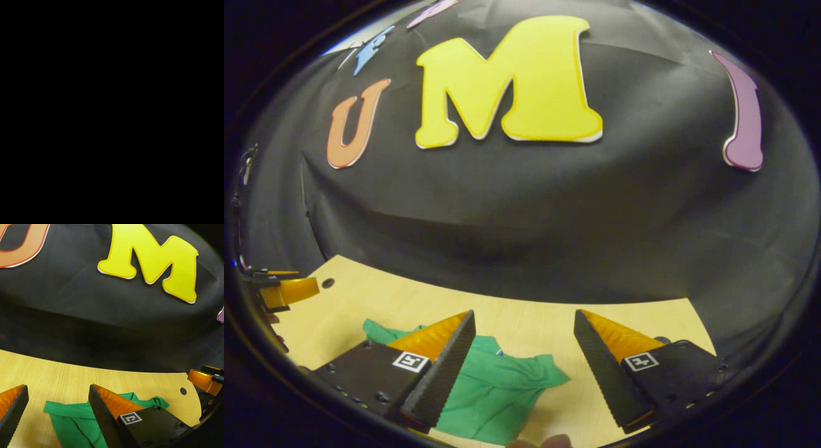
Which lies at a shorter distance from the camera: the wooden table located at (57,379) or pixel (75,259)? pixel (75,259)
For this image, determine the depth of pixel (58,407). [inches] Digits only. 8.2
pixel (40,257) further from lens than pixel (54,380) no
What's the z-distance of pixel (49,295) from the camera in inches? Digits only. 9.7
